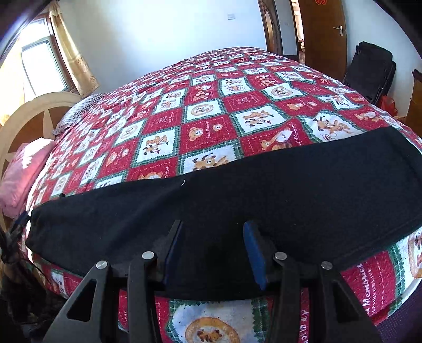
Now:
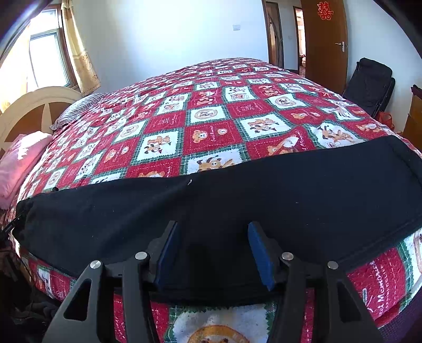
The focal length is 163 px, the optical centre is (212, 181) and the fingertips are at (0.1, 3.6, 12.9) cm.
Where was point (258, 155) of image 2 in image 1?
[251, 150]
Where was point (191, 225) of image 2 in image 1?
[185, 224]
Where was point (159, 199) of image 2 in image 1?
[158, 199]
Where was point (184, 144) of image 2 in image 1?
[180, 143]
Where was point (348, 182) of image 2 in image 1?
[342, 177]
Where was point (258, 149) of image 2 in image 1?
[252, 144]
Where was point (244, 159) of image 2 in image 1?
[237, 155]
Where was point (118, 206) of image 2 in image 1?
[120, 208]
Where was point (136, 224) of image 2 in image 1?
[138, 225]
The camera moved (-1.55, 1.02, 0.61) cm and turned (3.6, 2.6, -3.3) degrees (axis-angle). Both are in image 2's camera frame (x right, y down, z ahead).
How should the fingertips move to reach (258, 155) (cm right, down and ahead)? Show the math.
In image 1: (251, 150)
Lens distortion: small
With the camera's turn undone = (251, 150) rotated by (-3.6, -2.6, 3.3) degrees = (244, 163)
Shift in x = 244 - 258 = -14 px
Pixels from centre = 244 - 212 = 32 px
Depth = (focal length · move right - pixels from centre · move ahead) / shift = (163 · (-1.55) - 32 · 0.61) / (-14) = (-252.65 - 19.52) / (-14) = -272.17 / (-14) = 19.4 cm
Right of the camera ≈ 5.6 cm
Down from the camera ≈ -3.3 cm
Offset = (right, down, depth) - fingertips = (5.6, -3.3, 19.4) - (0.1, 3.6, 12.9) = (5.5, -6.9, 6.5) cm
Is that point where the fingertips would close? no
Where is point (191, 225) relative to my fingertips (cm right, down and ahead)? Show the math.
In image 1: (185, 224)
Lens distortion: small
With the camera's turn undone = (185, 224) rotated by (-3.6, -2.6, 3.3) degrees = (174, 234)
Shift in x = 174 - 191 = -17 px
Pixels from centre = 174 - 212 = -38 px
Depth = (focal length · move right - pixels from centre · move ahead) / shift = (163 · (-1.55) - (-38) · 0.61) / (-17) = (-252.65 - (-23.18)) / (-17) = -229.47 / (-17) = 13.5 cm
Right of the camera ≈ -1.9 cm
Down from the camera ≈ 3.7 cm
Offset = (right, down, depth) - fingertips = (-1.9, 3.7, 13.5) - (0.1, 3.6, 12.9) = (-2.0, 0.1, 0.6) cm
Is that point where the fingertips would close? maybe
